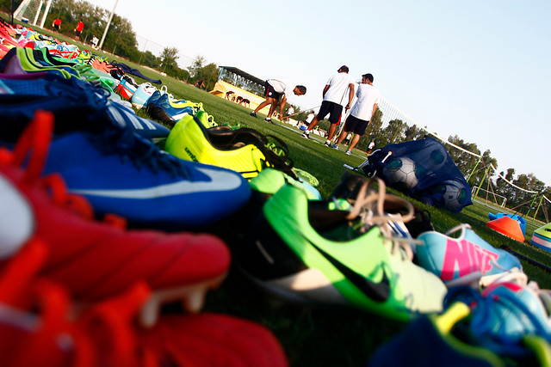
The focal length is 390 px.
| the soccer cleat near (145, 180) camera range | 464 mm |
| greater camera distance (pixel (357, 260), the orange training cone) | the orange training cone |
| pixel (425, 145) depth value | 1927 mm |
| camera range to pixel (98, 127) | 510 mm |
| distance between the neon green soccer cleat near (334, 261) and the orange training cone near (507, 228) | 1838 mm |
| straight-line distance pixel (98, 127) to the soccer cleat near (145, 180) | 112 mm |
